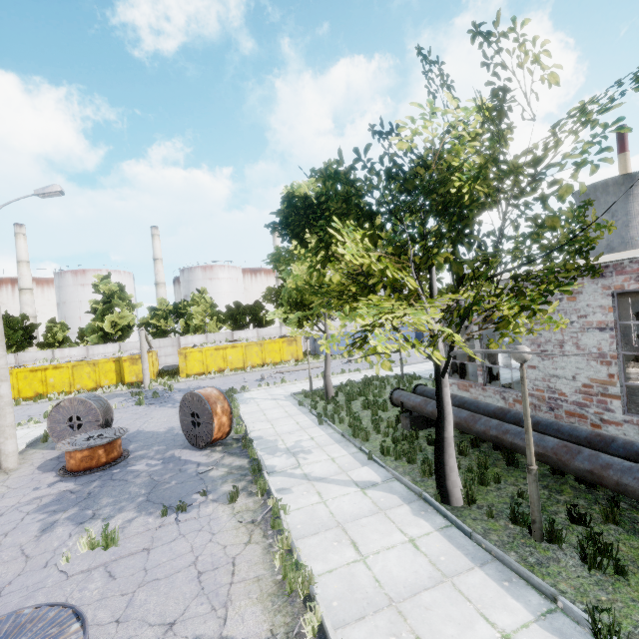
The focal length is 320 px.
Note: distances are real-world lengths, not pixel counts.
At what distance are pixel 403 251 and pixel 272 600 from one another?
5.77m

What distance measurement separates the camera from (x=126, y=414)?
1770 centimetres

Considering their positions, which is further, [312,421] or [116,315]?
[116,315]

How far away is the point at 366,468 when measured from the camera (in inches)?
348

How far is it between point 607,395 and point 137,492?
12.9 metres

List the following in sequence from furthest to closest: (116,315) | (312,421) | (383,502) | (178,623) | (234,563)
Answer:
(116,315) → (312,421) → (383,502) → (234,563) → (178,623)

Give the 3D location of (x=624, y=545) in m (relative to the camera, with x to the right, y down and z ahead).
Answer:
(5.14, 3.81, 5.39)

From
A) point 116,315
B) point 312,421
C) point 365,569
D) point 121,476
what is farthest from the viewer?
point 116,315

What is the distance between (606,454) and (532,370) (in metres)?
4.71

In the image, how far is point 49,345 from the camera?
40125 mm

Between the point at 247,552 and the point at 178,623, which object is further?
the point at 247,552

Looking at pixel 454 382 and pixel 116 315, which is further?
pixel 116 315

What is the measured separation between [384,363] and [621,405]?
666 cm

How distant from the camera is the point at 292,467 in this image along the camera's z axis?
9414 millimetres

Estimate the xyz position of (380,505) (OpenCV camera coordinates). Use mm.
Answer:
(1375, 4168, 7152)

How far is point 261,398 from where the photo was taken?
1842 cm

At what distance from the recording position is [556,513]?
6.34m

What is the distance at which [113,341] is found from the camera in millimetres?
38094

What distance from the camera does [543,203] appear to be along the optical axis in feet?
16.0

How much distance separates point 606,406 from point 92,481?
48.6ft

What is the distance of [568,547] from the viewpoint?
546cm

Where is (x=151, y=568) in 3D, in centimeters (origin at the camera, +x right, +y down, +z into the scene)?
(-311, 461, 591)

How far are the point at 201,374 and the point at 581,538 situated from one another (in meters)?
28.8
